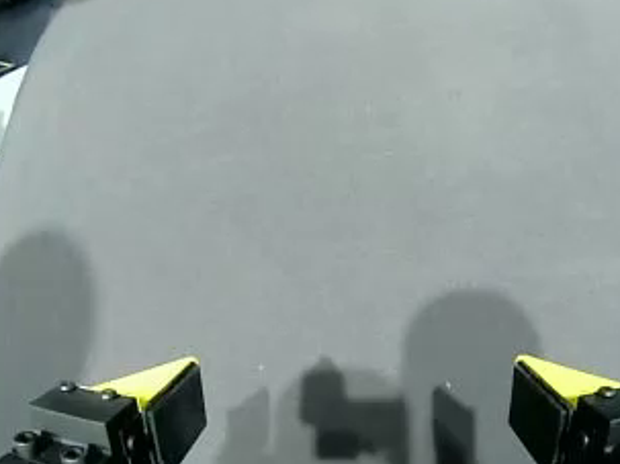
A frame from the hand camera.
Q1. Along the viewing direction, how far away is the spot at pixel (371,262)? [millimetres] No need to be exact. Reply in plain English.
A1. It's roughly 237 mm from the lens.

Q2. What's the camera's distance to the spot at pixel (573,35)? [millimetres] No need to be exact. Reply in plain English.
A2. Its depth is about 265 mm.

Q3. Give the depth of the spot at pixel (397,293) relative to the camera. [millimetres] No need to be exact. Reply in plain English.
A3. That's 229 mm.

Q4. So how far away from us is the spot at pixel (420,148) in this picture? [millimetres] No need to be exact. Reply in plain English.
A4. About 256 mm from the camera.

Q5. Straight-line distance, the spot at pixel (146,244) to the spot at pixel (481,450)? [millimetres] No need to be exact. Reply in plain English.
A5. I'd say 232 mm.

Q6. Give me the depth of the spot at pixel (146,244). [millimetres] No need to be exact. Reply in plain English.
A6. Roughly 267 mm from the viewpoint.

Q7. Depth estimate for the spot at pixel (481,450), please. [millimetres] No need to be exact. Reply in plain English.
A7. Roughly 191 mm from the viewpoint.

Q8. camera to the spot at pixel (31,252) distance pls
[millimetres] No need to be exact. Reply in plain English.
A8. Depth: 284 mm.

